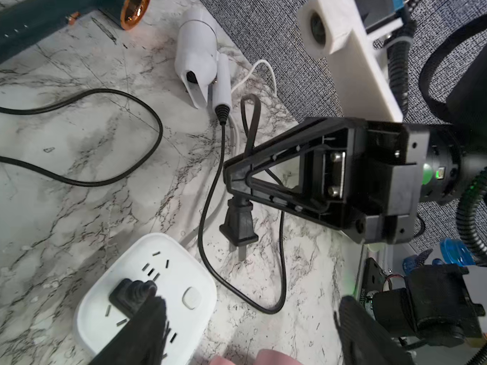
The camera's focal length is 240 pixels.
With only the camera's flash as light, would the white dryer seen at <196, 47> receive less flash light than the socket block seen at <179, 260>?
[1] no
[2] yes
[2]

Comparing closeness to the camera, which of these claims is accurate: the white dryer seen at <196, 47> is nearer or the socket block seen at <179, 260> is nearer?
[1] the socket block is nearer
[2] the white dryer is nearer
[1]

